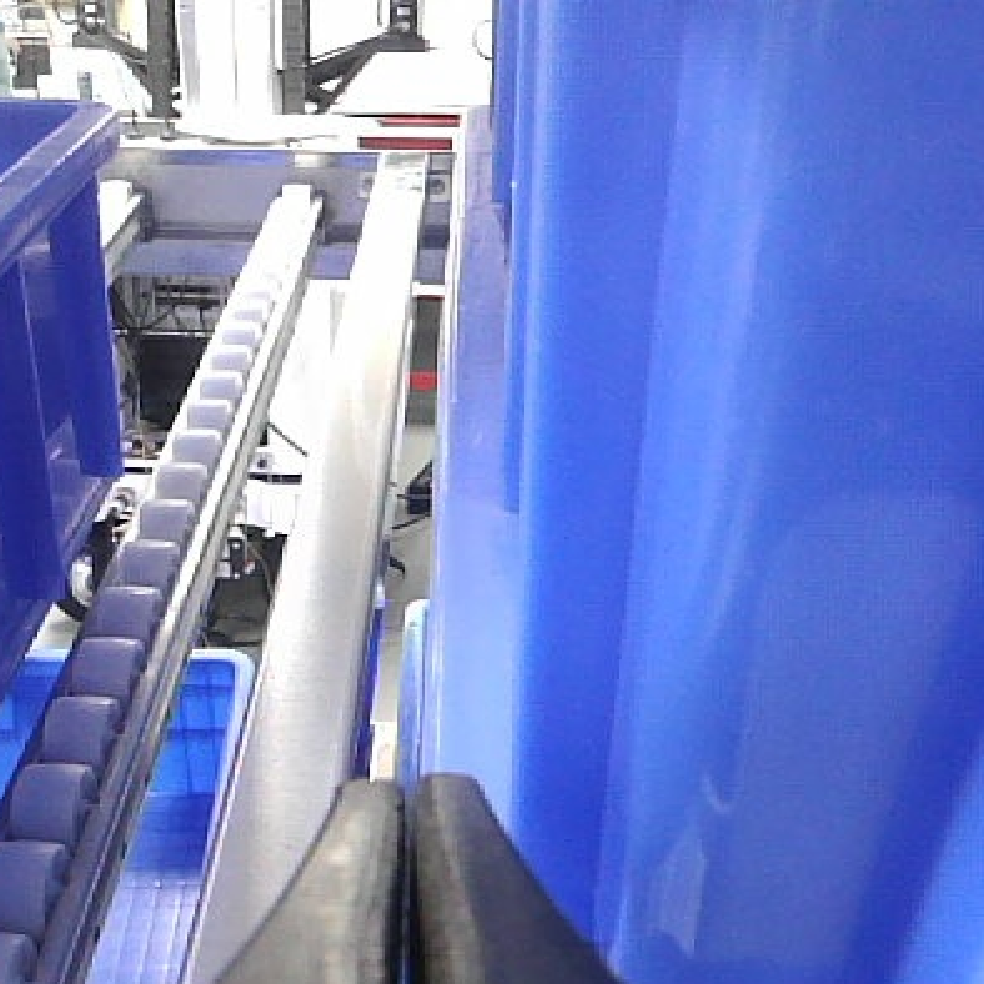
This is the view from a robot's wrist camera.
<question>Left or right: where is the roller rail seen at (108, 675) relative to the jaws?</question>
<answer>left</answer>
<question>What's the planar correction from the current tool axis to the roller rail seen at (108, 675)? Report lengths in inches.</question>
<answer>3.8 left, 4.3 down</answer>
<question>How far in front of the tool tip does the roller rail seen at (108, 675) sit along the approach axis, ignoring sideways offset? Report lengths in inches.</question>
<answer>10.4</answer>
